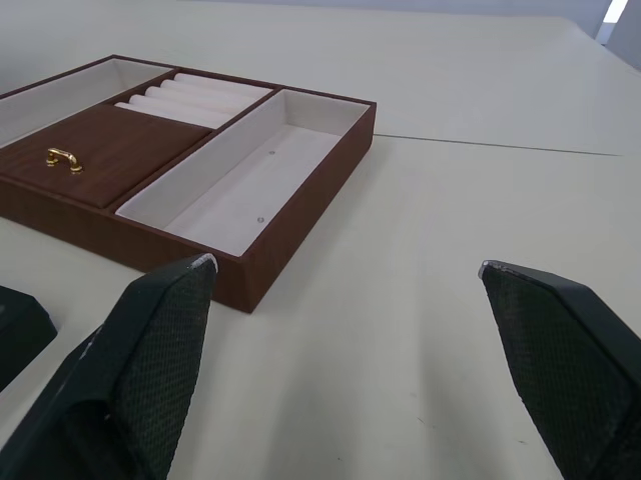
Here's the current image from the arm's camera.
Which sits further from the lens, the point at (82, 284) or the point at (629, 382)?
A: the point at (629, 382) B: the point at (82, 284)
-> B
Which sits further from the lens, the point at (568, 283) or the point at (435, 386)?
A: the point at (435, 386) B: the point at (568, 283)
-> A
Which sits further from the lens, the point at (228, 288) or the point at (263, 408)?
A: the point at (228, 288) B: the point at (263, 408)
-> A
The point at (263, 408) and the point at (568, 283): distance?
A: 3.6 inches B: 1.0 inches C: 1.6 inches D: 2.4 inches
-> A
